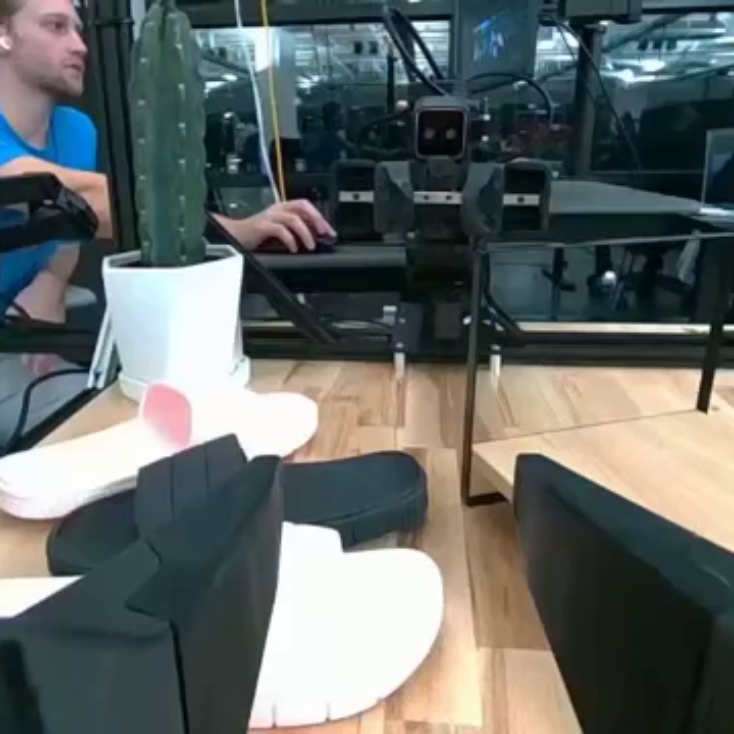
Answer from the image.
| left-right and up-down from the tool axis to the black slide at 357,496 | Left 3 mm, down 174 mm. |
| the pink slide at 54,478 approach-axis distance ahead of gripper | 309 mm. |
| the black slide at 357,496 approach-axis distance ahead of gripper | 280 mm. |
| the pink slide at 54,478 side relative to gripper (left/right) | Left. |
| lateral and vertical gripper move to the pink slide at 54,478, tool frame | Left 216 mm, down 178 mm. |
